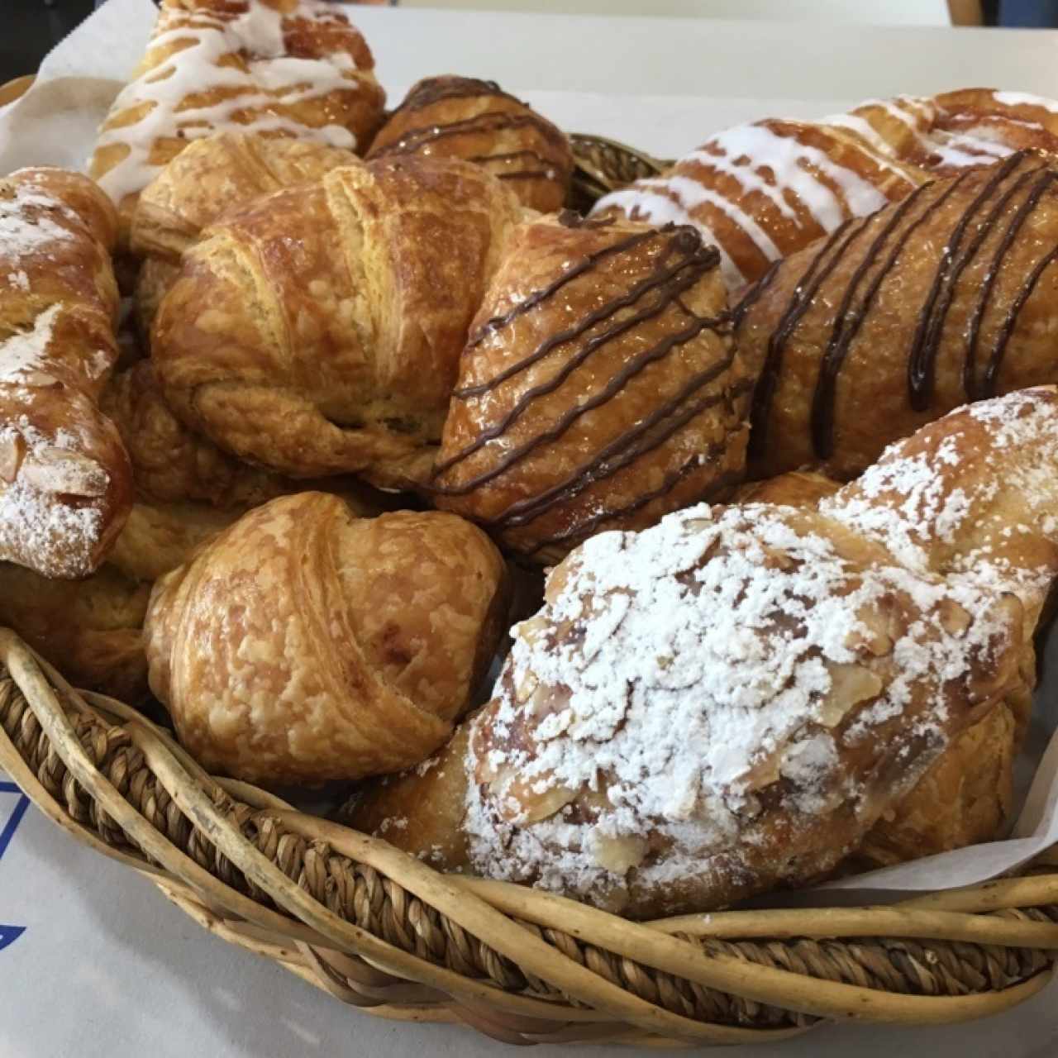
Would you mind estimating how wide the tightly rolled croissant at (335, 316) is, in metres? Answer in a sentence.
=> Edge to edge, the tightly rolled croissant at (335, 316) spans 0.082 m.
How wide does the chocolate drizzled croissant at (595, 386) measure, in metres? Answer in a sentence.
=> The chocolate drizzled croissant at (595, 386) is approximately 0.079 m in width.
